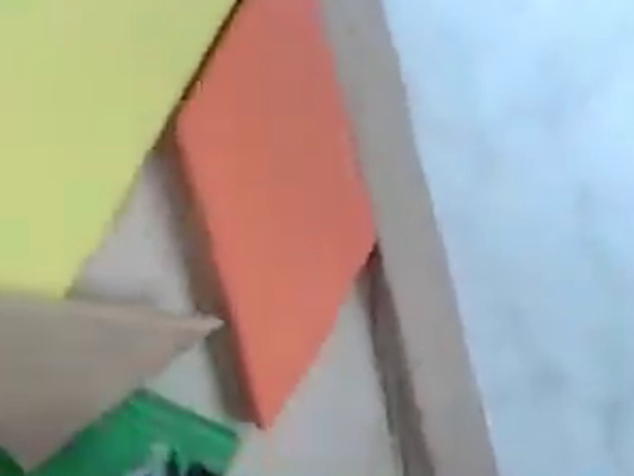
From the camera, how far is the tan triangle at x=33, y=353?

13.4 centimetres

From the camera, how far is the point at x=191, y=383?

14.4 centimetres

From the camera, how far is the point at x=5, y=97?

13.7 centimetres

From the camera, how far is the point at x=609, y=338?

16.6 centimetres

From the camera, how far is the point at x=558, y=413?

16.5 centimetres

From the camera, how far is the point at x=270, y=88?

14.5 centimetres

